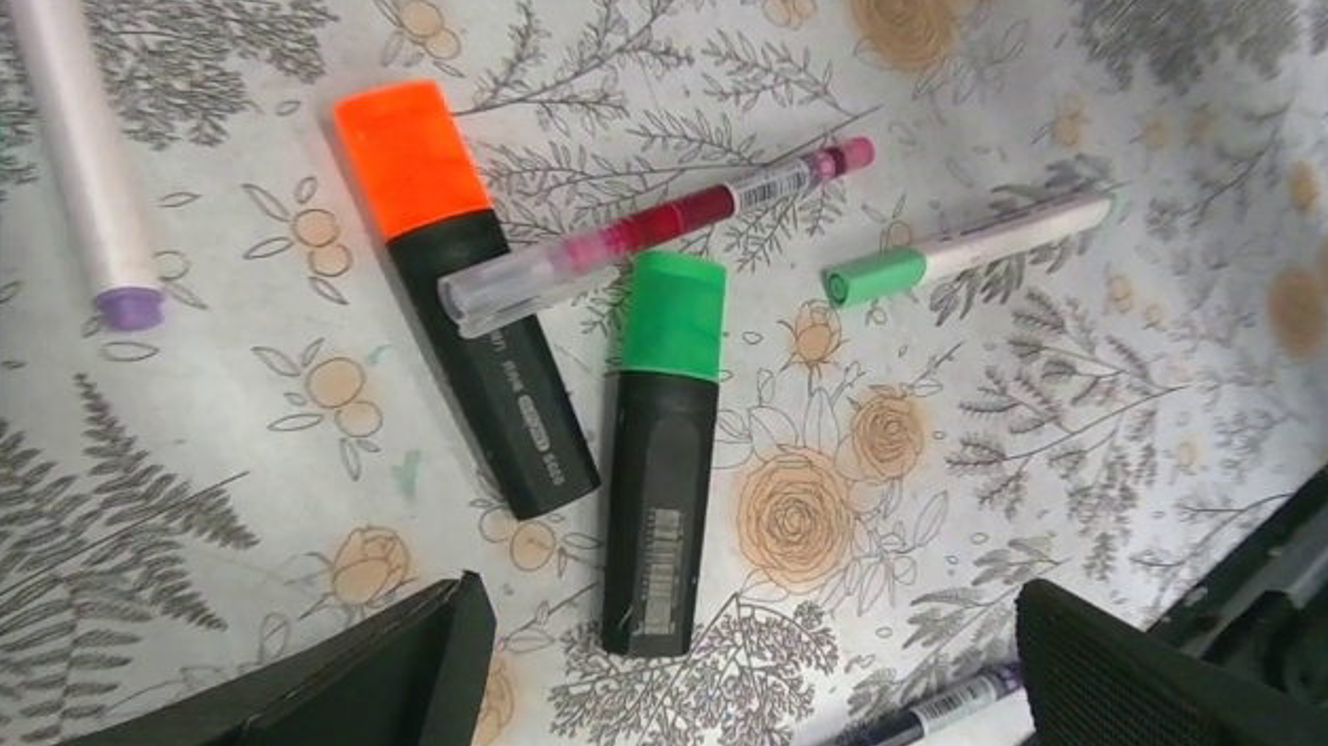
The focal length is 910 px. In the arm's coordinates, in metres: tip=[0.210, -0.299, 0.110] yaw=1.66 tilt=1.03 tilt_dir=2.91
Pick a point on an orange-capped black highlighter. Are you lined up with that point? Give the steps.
Orange-capped black highlighter: at (398, 127)
Spot straight below the gripper: (573, 573)
Offset right in the image ≈ -0.048 m
Offset up in the image ≈ 0.103 m
Image right, in the arm's axes = (cos(yaw), sin(yaw)) = (cos(1.66), sin(1.66)) = (-0.089, 0.996)
Image up, in the arm's axes = (-sin(yaw), cos(yaw)) = (-0.996, -0.089)
Move = offset right × image right + offset up × image up = -0.048 × (-0.089, 0.996) + 0.103 × (-0.996, -0.089) = (-0.098, -0.057) m
Goal = tip + move = (0.210, -0.299) + (-0.098, -0.057) = (0.112, -0.356) m
Length of the move = √((-0.098)² + (-0.057)²) = 0.113 m
Lined up (within 0.02 m)? 0.113 ≥ 0.02, so no
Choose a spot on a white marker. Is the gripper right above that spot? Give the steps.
White marker: at (81, 127)
Spot straight below the gripper: (573, 573)
Offset right in the image ≈ -0.108 m
Offset up in the image ≈ 0.092 m
Image right, in the arm's axes = (cos(yaw), sin(yaw)) = (cos(1.66), sin(1.66)) = (-0.089, 0.996)
Image up, in the arm's axes = (-sin(yaw), cos(yaw)) = (-0.996, -0.089)
Move = offset right × image right + offset up × image up = -0.108 × (-0.089, 0.996) + 0.092 × (-0.996, -0.089) = (-0.082, -0.116) m
Goal = tip + move = (0.210, -0.299) + (-0.082, -0.116) = (0.128, -0.415) m
Length of the move = √((-0.082)² + (-0.116)²) = 0.142 m
Lined up (within 0.02 m)? 0.142 ≥ 0.02, so no
